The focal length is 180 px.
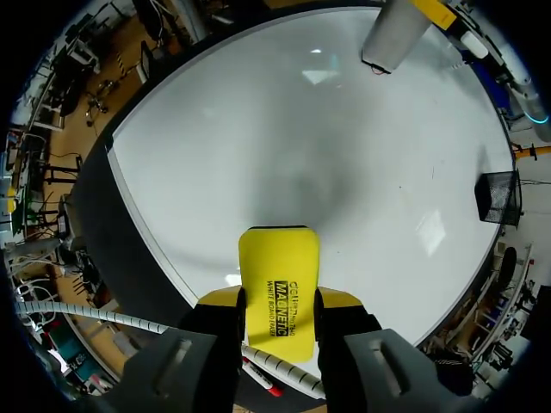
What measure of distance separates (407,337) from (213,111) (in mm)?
430

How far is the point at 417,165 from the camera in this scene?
0.17 meters

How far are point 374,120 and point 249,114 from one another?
0.14 meters

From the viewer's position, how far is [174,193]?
0.17 meters

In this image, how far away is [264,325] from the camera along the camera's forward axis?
0.10 meters

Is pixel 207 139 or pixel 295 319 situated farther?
pixel 207 139

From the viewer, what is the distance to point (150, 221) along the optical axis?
0.569 feet

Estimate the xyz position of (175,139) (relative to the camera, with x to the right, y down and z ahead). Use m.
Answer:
(-0.118, -0.080, 0.169)

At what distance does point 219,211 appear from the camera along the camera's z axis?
0.17 meters

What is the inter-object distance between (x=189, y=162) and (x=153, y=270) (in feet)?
0.46

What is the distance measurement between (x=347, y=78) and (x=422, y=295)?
0.31m

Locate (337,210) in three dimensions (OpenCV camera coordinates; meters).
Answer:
(0.057, 0.000, 0.175)

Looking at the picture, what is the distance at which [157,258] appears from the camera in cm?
17.6

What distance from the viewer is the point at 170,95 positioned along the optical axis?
0.17 m

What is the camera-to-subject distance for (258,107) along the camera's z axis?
0.550ft

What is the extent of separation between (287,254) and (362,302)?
5.86 inches

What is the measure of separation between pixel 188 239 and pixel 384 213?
0.21 m

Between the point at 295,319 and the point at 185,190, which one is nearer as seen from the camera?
the point at 295,319

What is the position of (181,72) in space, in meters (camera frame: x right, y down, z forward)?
(-0.132, -0.185, 0.162)

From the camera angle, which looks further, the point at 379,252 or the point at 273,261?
the point at 379,252

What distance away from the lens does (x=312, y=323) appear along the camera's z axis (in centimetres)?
10.4
